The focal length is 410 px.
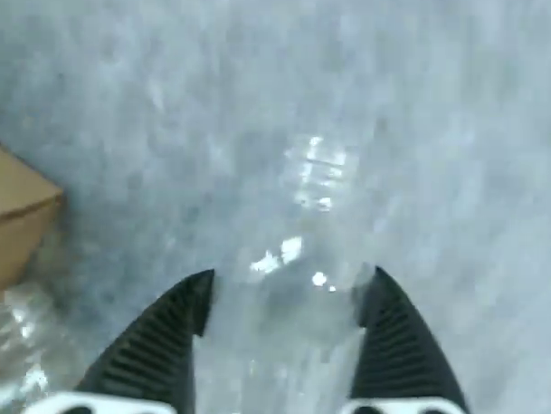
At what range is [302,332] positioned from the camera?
14.4 centimetres

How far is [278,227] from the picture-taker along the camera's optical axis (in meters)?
0.133

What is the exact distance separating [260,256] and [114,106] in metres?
0.066

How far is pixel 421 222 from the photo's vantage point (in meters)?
0.125

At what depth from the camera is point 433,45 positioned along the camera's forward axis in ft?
0.358

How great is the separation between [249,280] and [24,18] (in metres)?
0.107

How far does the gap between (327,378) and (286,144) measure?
0.281ft

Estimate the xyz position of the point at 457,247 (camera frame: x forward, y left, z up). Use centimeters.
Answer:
(12.6, -5.6, -1.3)

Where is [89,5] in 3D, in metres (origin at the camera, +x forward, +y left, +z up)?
(0.120, 0.054, 0.059)

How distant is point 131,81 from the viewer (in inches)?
4.92

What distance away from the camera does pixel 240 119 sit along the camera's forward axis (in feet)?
0.405

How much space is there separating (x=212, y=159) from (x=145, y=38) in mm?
40

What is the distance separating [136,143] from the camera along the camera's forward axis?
0.430ft

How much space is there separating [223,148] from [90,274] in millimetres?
70

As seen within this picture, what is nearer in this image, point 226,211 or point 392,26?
point 392,26

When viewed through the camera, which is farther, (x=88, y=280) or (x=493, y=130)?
(x=88, y=280)

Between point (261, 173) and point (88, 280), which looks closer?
point (261, 173)

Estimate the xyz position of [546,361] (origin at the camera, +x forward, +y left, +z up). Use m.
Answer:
(0.133, -0.090, -0.051)

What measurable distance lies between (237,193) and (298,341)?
0.189ft

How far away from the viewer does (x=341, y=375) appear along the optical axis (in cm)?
14.6

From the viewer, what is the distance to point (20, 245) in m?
0.131
